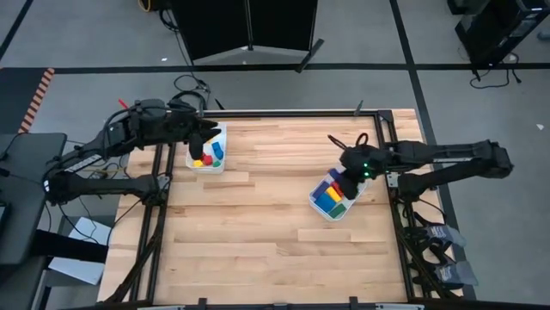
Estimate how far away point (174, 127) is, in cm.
69.0
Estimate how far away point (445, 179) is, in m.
0.818
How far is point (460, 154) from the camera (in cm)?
68.4
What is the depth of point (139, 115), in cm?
60.1
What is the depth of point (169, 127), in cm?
68.8
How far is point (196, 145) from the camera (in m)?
0.666
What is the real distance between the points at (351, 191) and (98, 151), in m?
0.662
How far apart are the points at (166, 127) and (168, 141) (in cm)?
3.7
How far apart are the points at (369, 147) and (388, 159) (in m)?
0.062
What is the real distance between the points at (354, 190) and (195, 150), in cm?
46.0
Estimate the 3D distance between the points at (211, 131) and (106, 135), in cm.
24.8
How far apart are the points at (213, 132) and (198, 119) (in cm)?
5.9
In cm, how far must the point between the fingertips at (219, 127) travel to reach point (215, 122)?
1.8
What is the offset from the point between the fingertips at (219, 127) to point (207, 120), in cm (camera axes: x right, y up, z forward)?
-3.3, 1.6, -0.7
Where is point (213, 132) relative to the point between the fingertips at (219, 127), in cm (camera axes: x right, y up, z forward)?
-1.0, -1.7, -3.3
